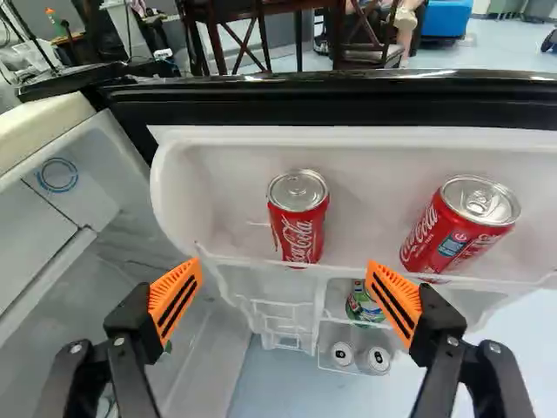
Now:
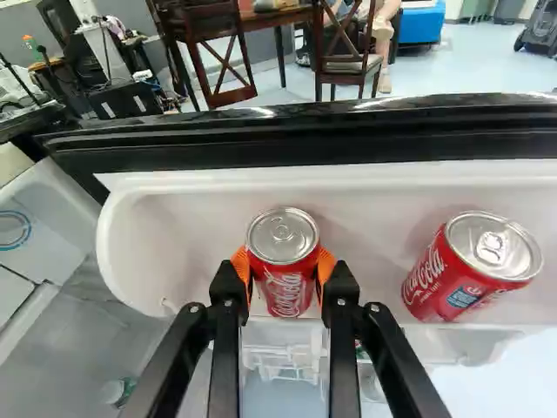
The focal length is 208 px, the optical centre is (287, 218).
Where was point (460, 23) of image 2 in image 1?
[488, 19]
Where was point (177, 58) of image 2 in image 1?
[195, 39]
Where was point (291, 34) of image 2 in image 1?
[311, 19]
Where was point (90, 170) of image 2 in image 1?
[144, 121]
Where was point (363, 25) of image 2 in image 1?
[386, 14]
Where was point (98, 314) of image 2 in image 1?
[118, 274]
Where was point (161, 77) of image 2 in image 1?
[178, 57]
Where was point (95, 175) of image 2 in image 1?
[148, 126]
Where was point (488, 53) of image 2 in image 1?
[513, 52]
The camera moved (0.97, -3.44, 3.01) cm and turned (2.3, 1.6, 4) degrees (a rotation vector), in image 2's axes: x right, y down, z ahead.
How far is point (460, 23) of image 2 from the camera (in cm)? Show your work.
Same point in image 1: (488, 19)
Lens distortion: too large to triangulate
Estimated depth ≈ 459.6 cm
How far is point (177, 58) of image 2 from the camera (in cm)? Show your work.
Same point in image 1: (195, 39)
Lens distortion: small
With the camera's turn undone = (195, 39) rotated by (-2.3, -1.6, -4) degrees = (179, 58)
Shift in x = 179 - 177 = 2 px, too small to triangulate
Estimated depth ≈ 182.3 cm
